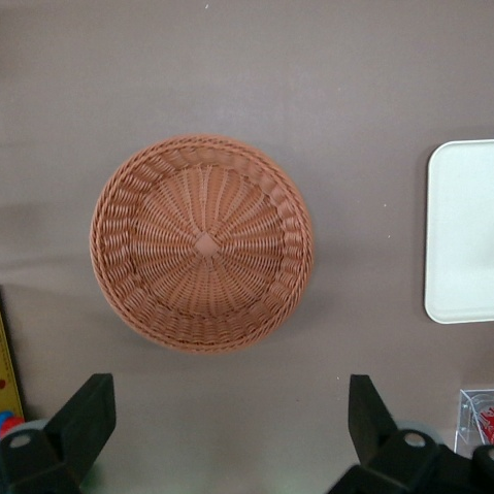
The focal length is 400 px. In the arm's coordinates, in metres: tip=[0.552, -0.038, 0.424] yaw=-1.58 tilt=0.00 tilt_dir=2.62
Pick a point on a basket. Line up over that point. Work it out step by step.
Basket: at (201, 232)
Going straight down, the gripper lands at: (254, 241)
Error right in the image ≈ -0.075 m
Error up in the image ≈ 0.013 m
Image right, in the arm's axes = (cos(yaw), sin(yaw)) = (cos(-1.58), sin(-1.58)) = (-0.009, -1.000)
Image up, in the arm's axes = (-sin(yaw), cos(yaw)) = (1.000, -0.009)
Move = error right × image right + error up × image up = -0.075 × (-0.009, -1.000) + 0.013 × (1.000, -0.009) = (0.014, 0.075) m
Goal = tip + move = (0.552, -0.038) + (0.014, 0.075) = (0.566, 0.037) m
Length of the move = √(0.014² + 0.075²) = 0.076 m
Already lined up (within 0.02 m)? 0.076 ≥ 0.02, so no
